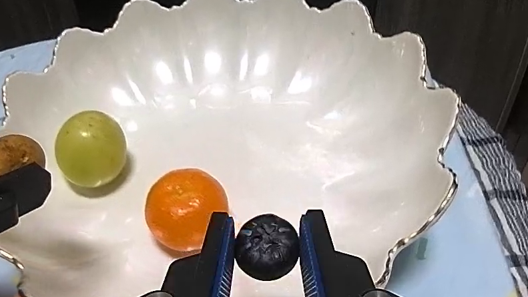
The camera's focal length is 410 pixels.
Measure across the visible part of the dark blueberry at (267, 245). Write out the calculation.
Real size ≈ 2.1 cm
Edge pixels: (252, 277), (282, 218)
Size in the image = sqrt((282 - 252)^2 + (277 - 218)^2) = 66 px
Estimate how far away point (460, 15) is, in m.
0.67
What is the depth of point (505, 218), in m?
0.22
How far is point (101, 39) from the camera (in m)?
0.30
